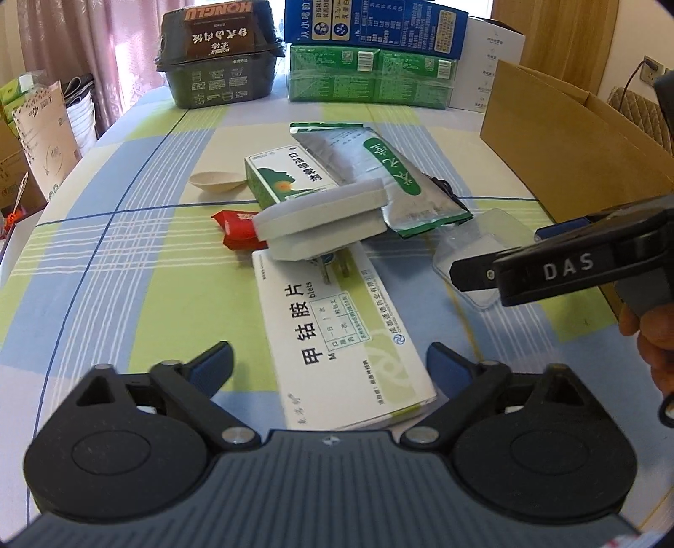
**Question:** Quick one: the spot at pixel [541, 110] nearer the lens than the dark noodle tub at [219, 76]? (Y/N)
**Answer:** Y.

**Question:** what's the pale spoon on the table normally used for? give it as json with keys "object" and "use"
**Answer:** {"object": "spoon", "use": "scooping or eating food"}

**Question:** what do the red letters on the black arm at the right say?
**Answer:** the letters are whitish, not red; they say das

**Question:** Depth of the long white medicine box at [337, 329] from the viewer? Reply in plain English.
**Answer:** Roughly 0.159 m from the viewpoint.

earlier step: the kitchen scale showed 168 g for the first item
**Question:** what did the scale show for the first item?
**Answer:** 168 g

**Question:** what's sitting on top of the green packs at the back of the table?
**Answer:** a blue box

